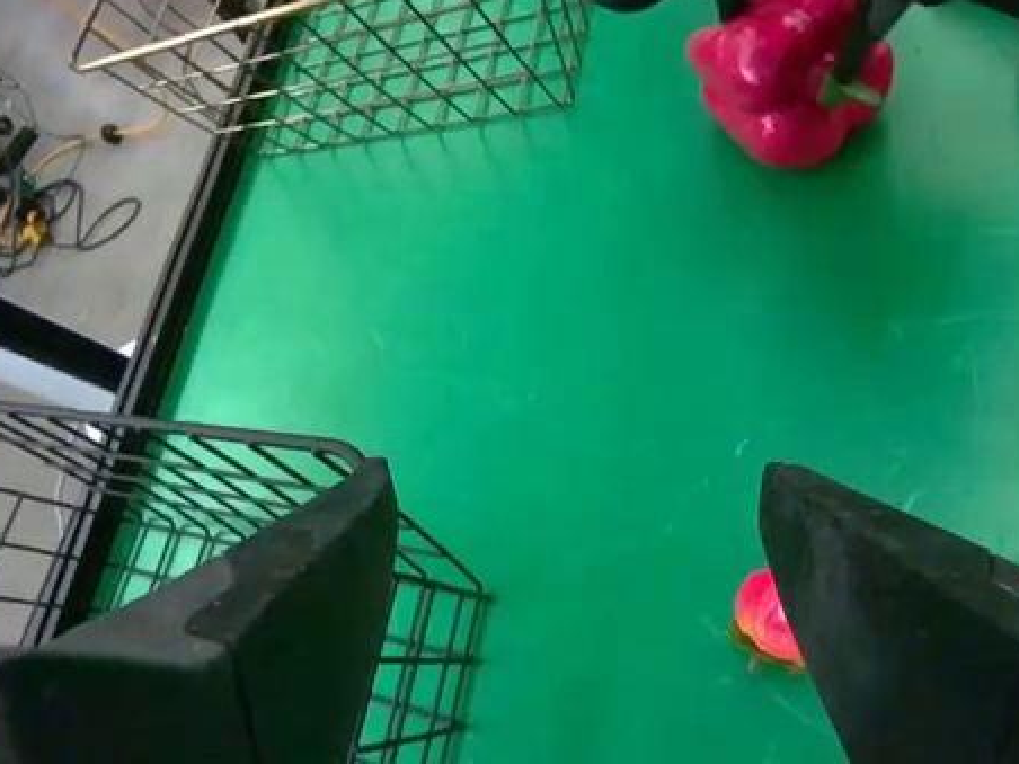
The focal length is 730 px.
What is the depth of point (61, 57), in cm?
288.4
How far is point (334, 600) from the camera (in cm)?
7.9
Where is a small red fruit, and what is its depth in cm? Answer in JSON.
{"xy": [763, 616], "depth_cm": 23.6}
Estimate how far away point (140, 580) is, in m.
0.401
